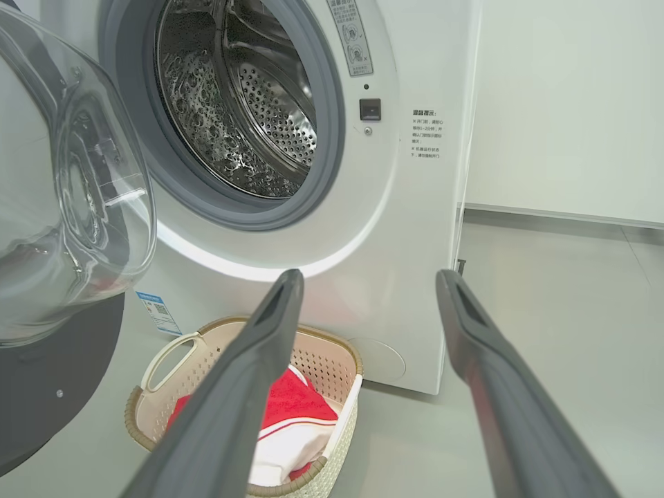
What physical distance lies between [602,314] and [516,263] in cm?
23.5

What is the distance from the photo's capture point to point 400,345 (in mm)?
500

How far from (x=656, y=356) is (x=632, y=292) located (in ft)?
0.661

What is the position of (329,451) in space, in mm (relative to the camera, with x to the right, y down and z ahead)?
(-4, 227, 362)

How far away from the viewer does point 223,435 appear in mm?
60

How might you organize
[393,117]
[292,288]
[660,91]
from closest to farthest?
1. [292,288]
2. [393,117]
3. [660,91]

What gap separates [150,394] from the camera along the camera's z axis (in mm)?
470

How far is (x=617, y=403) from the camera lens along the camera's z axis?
50.5cm

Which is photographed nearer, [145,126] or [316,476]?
[316,476]

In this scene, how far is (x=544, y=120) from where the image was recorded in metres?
0.802

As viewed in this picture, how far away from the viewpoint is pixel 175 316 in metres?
0.673

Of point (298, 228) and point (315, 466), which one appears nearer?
point (315, 466)

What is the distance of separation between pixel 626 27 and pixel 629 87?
4.75 inches

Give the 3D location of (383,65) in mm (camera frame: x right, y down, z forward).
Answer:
(49, -174, 331)

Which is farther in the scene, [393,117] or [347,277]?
[347,277]

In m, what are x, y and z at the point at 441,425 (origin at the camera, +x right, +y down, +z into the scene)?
(0.179, 0.290, 0.521)

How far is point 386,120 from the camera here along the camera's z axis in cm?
35.5

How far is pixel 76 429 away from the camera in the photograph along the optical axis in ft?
1.911

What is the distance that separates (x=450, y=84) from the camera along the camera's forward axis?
305 millimetres

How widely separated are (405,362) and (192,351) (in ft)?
1.123

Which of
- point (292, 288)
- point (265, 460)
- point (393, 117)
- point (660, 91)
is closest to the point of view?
point (292, 288)

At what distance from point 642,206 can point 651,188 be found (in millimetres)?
50

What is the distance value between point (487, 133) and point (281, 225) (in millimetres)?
669
